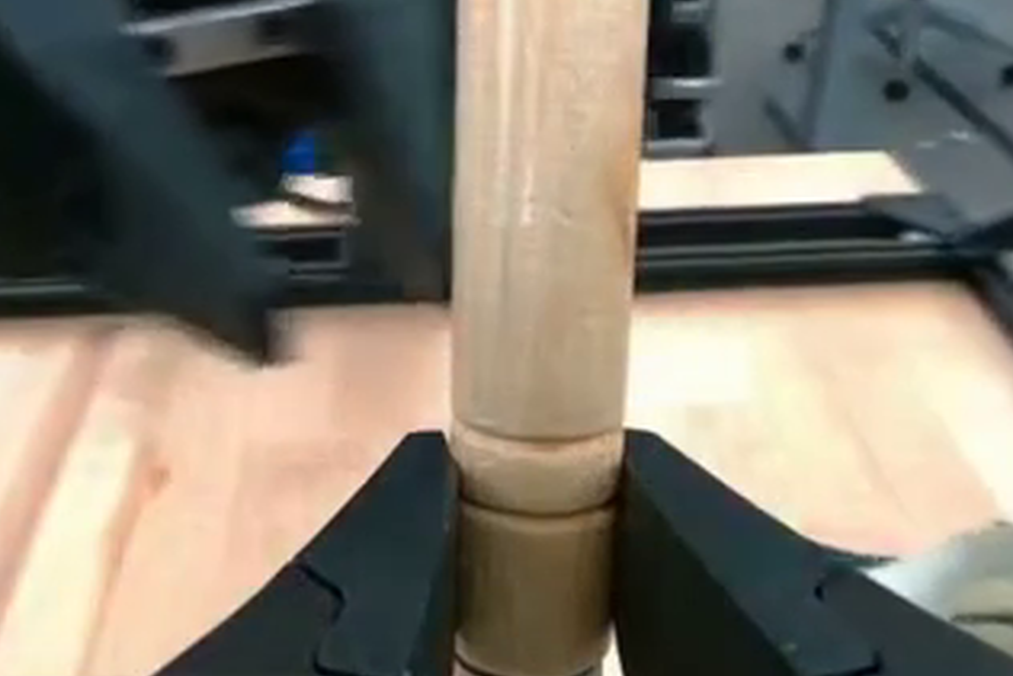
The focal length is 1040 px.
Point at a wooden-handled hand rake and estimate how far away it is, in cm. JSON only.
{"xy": [549, 132], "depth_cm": 9.1}
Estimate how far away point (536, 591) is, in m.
0.098
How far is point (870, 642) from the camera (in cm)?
6.1
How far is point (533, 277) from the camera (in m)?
0.094
